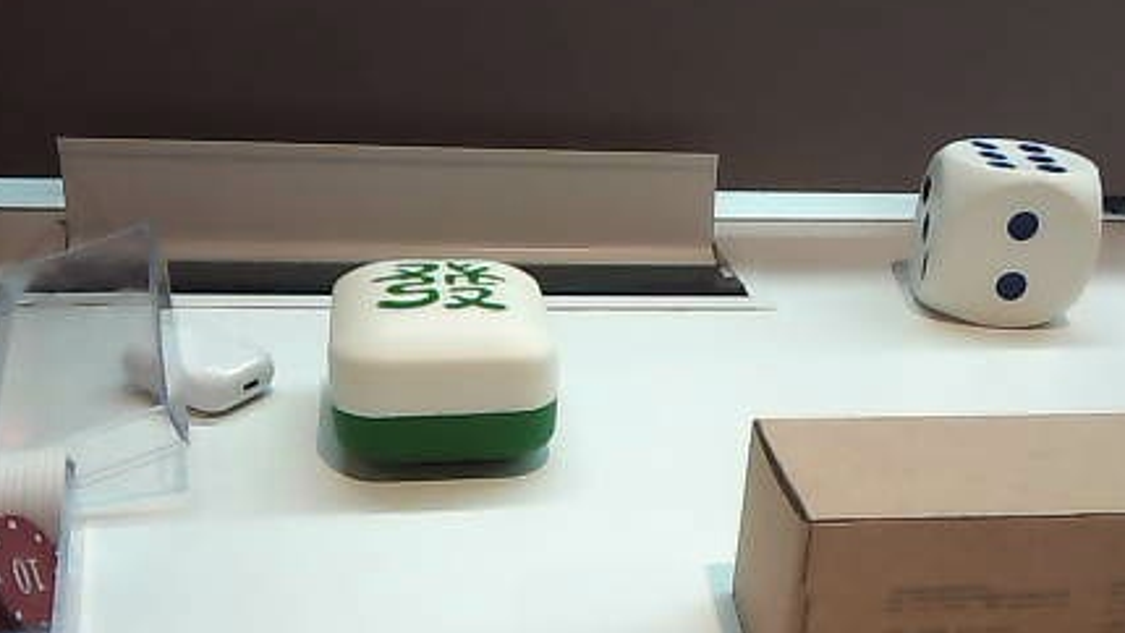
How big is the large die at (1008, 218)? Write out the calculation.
Physical size ≈ 10.1 cm
Endpoints: (997, 326), (1017, 141)
Size in pixels = √((1017 − 997)² + (326 − 141)²) = 186 px
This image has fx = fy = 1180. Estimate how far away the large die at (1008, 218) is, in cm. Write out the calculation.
Distance from the camera = focal length × physical size ÷ size in pixels = 1180 × 10.1 ÷ 186 = 64.1 cm
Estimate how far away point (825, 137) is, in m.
0.744
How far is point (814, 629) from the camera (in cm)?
33.9
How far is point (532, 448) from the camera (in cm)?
46.5
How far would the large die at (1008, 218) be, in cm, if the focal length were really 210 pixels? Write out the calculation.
Distance from the camera = focal length × physical size ÷ size in pixels = 210 × 10.1 ÷ 186 = 11.4 cm
